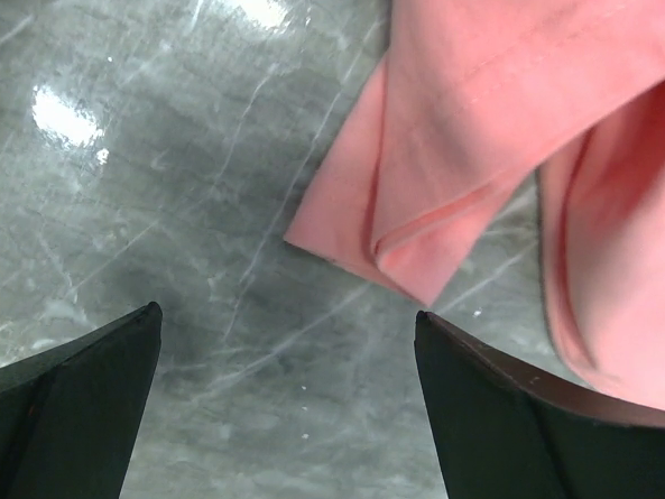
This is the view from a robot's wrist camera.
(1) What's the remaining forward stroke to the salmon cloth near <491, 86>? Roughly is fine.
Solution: 23 millimeters
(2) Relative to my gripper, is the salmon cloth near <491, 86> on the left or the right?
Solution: Right
